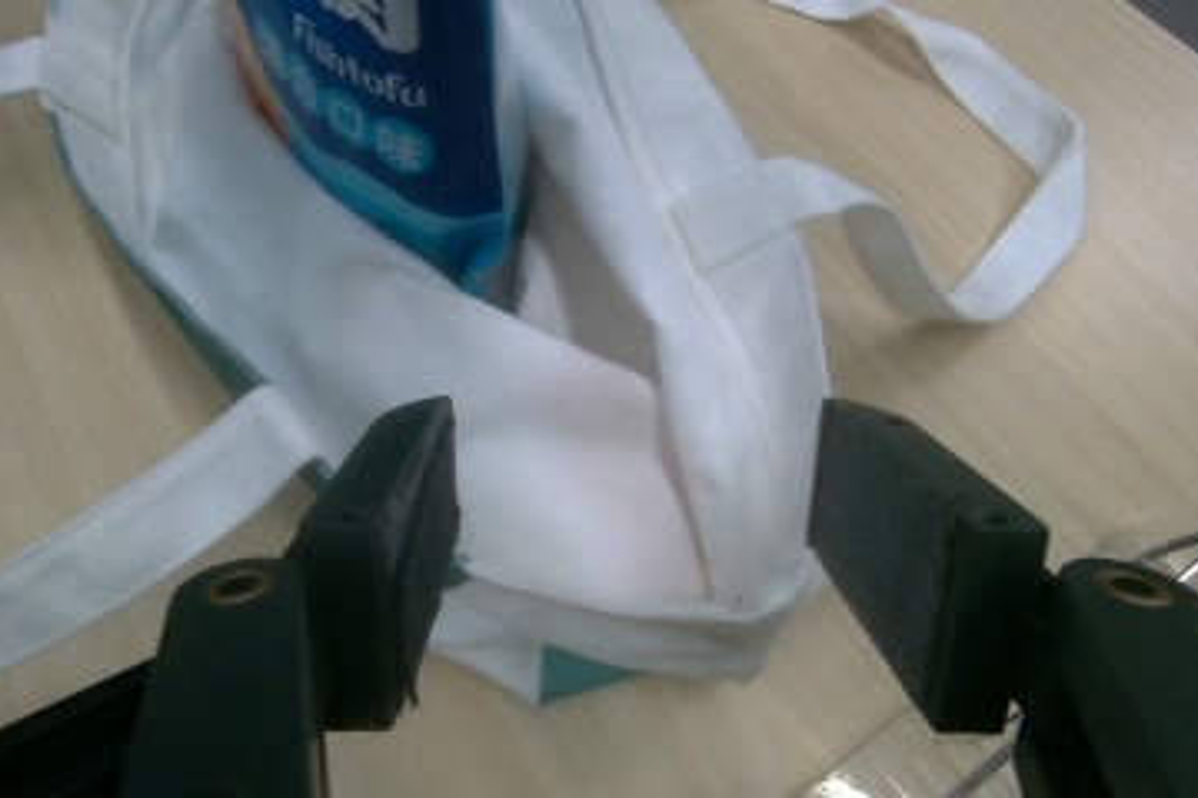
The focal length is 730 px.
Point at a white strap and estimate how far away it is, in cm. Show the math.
Pixel: (171, 513)
Edges: (64, 528), (115, 607)
Size in the image = sqrt((115 - 64)**2 + (607 - 528)**2) = 94 px
Physical size ~ 2.2 cm
Depth = focal length * physical size / size in the image = 730 * 2.2 / 94 = 17.1 cm
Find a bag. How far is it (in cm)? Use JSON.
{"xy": [633, 387], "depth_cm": 19.9}
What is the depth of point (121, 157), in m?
0.243
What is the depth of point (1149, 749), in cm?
5.0
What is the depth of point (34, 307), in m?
0.263
